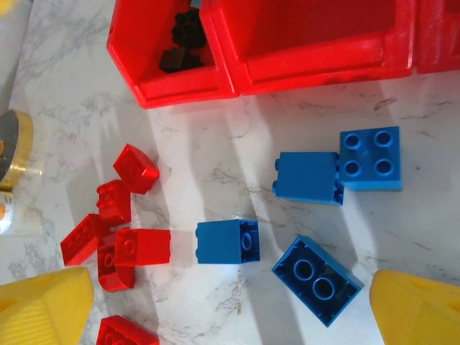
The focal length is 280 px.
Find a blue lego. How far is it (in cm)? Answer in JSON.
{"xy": [321, 283], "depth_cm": 17.9}
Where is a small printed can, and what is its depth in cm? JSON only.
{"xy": [7, 199], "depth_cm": 47.3}
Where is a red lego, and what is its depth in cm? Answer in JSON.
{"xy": [139, 247], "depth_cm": 24.2}
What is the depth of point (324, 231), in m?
0.20
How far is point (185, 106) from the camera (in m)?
0.30
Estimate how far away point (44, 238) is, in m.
0.41
